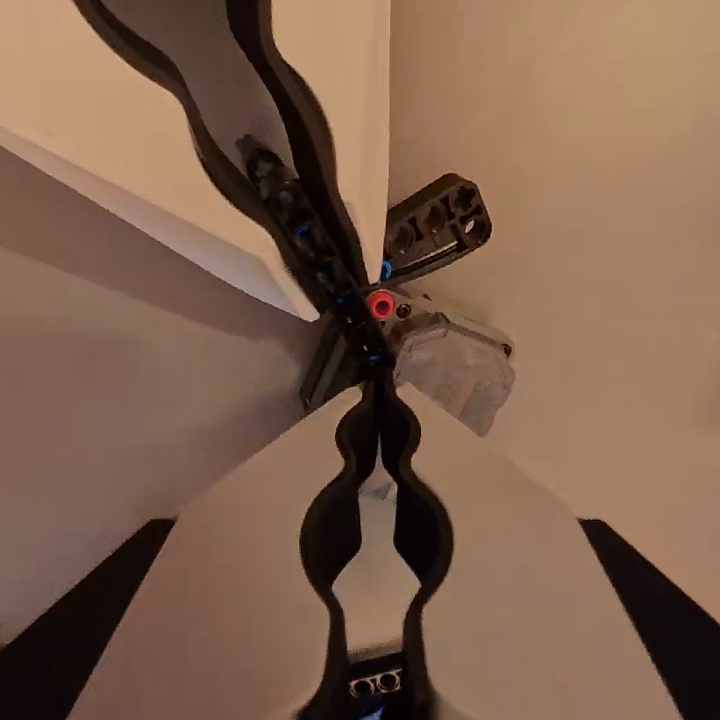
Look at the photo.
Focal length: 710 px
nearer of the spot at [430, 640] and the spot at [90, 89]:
The spot at [430, 640]
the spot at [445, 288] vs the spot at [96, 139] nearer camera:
The spot at [96, 139]
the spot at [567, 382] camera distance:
0.187 metres
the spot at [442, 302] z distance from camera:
0.182 metres
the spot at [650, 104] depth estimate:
0.173 metres
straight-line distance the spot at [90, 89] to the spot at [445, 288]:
0.101 metres
